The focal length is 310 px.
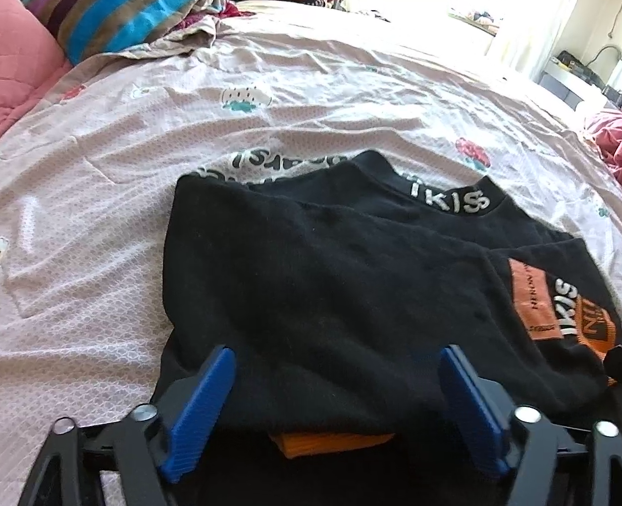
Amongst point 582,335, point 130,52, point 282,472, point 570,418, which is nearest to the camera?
point 282,472

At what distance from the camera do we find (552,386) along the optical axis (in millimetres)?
128

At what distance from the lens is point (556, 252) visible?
23.2cm

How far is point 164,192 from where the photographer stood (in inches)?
7.89

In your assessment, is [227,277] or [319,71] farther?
[319,71]

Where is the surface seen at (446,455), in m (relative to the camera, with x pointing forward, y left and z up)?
(0.110, -0.061, -0.092)

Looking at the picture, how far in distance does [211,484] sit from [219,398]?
39 mm

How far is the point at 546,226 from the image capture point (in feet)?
0.90

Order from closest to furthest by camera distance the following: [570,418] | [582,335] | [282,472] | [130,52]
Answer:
[282,472] < [570,418] < [582,335] < [130,52]

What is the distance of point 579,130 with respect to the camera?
2.532ft

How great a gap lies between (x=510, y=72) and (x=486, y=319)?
1696mm

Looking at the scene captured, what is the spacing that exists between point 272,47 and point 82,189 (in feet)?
1.43

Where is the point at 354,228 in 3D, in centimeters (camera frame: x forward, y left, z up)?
(18.9, -2.7, 1.5)

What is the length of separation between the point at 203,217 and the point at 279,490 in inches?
5.82

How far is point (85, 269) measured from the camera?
0.15 metres

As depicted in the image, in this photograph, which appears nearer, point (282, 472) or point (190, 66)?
point (282, 472)

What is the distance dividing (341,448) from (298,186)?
0.565ft

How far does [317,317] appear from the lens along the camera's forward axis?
13.8 cm

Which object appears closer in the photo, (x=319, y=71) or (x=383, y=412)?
(x=383, y=412)

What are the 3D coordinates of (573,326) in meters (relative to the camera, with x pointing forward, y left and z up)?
(0.170, -0.200, -0.054)

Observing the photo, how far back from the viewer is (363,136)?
294 mm

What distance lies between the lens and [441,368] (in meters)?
0.10
